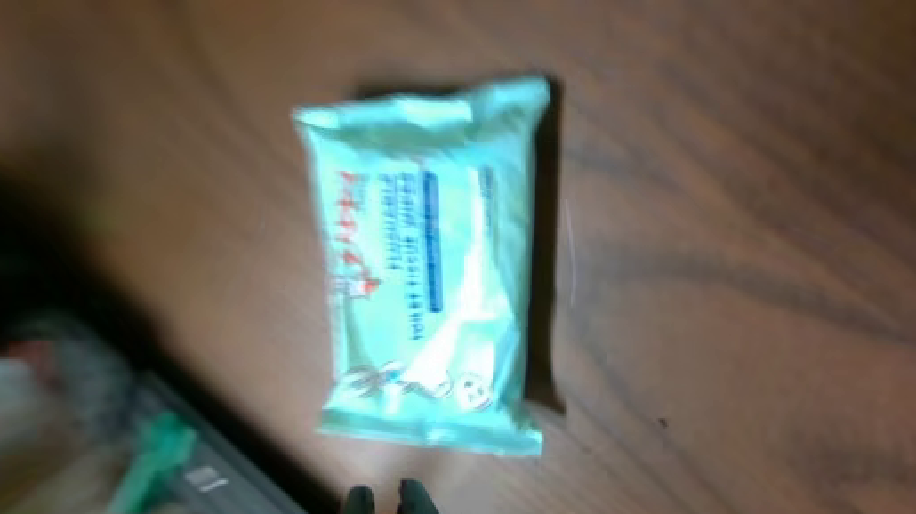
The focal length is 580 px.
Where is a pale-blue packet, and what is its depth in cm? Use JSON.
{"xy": [420, 159], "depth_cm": 18.4}
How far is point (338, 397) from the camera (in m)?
0.231
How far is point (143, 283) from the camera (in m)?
0.306
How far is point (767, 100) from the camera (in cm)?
16.0
